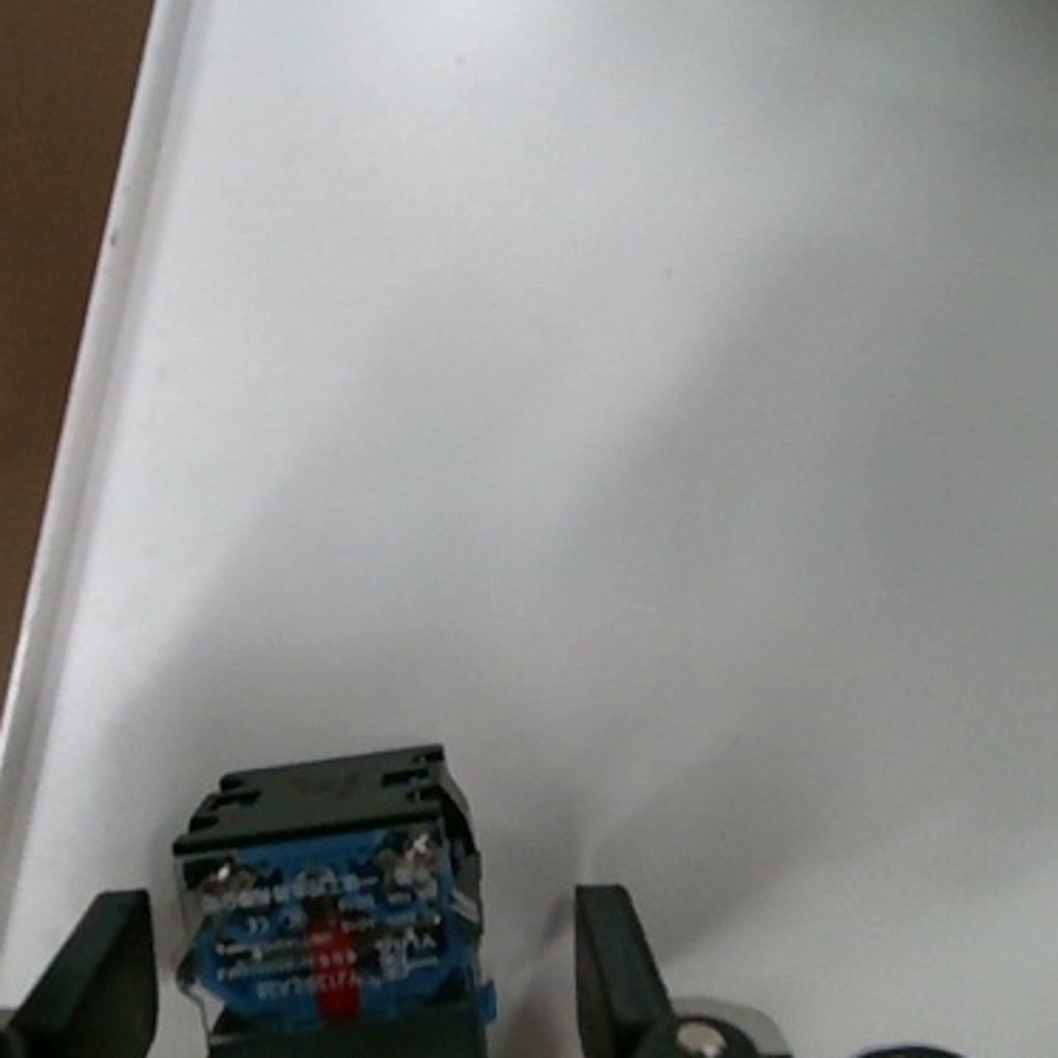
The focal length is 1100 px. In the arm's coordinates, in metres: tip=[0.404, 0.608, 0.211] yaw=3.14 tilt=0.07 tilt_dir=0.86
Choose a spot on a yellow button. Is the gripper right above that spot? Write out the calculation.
Yellow button: at (327, 909)
Spot straight below the gripper: (362, 934)
Offset right in the image ≈ -0.002 m
Offset up in the image ≈ 0.018 m
Image right, in the arm's axes = (cos(yaw), sin(yaw)) = (cos(3.14), sin(3.14)) = (-1.000, 0.002)
Image up, in the arm's axes = (-sin(yaw), cos(yaw)) = (-0.002, -1.000)
Move = offset right × image right + offset up × image up = -0.002 × (-1.000, 0.002) + 0.018 × (-0.002, -1.000) = (0.002, -0.018) m
Goal = tip + move = (0.404, 0.608) + (0.002, -0.018) = (0.406, 0.590) m
Distance to move = √(0.002² + (-0.018)²) = 0.018 m
Lined up (within 0.02 m)? 0.018 < 0.02, so yes
